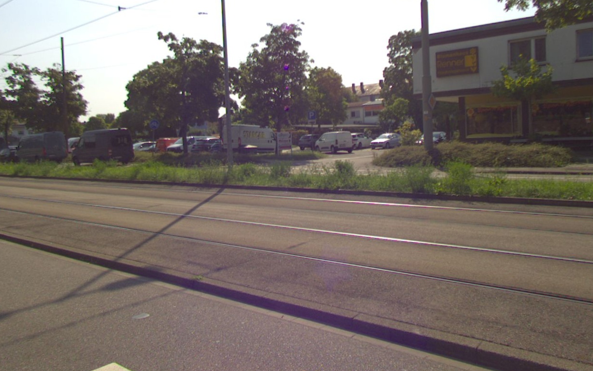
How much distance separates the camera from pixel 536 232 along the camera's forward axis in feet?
22.8

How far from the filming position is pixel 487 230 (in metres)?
7.08

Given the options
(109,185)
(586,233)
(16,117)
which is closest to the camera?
(586,233)

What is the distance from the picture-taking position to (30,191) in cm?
1643

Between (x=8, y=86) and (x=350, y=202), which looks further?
(x=8, y=86)

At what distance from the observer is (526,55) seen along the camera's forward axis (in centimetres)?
2535

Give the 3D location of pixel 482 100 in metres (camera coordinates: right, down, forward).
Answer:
(10.99, -4.90, 28.45)

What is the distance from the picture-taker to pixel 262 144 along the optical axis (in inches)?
1565

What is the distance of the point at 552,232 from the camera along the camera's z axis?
692cm

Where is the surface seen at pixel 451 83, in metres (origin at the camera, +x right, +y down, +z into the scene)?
(8.85, -5.67, 27.45)

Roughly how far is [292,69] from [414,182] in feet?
77.7

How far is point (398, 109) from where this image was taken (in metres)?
48.6

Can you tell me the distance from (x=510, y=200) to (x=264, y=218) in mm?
4853

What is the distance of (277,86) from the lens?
1351 inches

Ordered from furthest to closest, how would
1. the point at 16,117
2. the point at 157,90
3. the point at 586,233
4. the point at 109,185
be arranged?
the point at 16,117
the point at 157,90
the point at 109,185
the point at 586,233

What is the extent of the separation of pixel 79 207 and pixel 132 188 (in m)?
4.70

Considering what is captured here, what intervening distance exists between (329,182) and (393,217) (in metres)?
4.23

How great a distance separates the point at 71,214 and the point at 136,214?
1679 mm

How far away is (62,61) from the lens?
41973 millimetres

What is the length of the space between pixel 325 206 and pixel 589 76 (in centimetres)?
1975

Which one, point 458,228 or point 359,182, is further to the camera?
point 359,182

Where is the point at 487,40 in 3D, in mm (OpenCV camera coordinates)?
(10398, -7732, 26020)

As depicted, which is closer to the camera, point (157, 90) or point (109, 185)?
point (109, 185)
